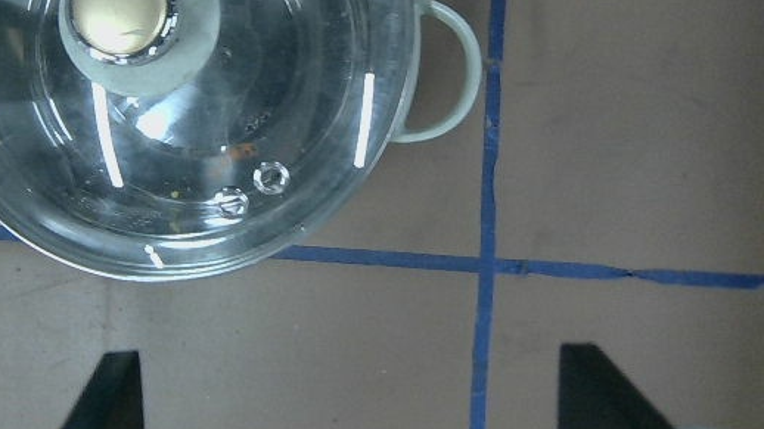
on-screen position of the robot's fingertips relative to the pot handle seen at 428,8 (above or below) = below
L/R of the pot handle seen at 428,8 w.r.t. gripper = right
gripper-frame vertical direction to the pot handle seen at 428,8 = up
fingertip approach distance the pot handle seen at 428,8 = 7.5in
